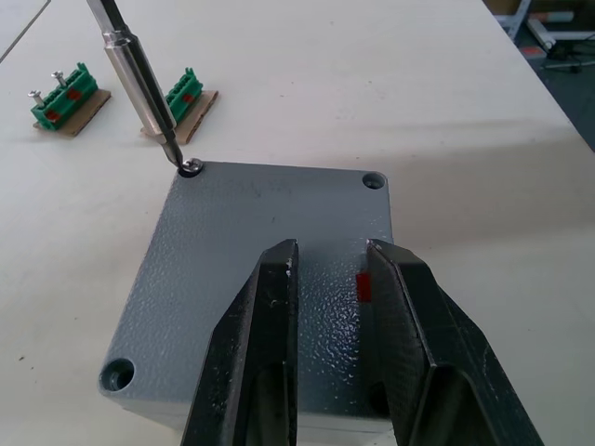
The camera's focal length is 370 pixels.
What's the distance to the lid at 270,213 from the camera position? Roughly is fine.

around 11 centimetres

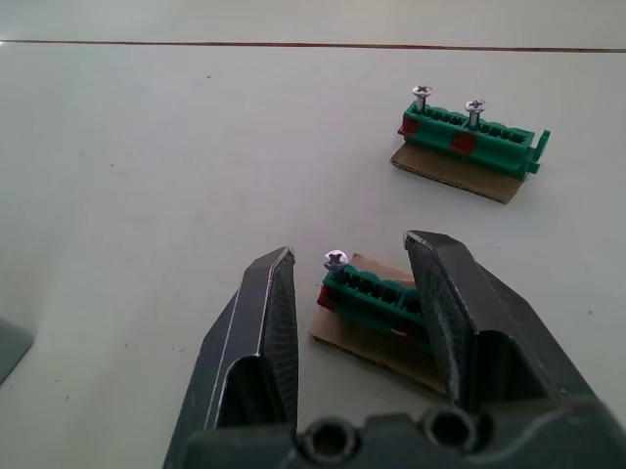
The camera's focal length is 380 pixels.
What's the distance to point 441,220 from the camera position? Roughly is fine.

around 13 centimetres

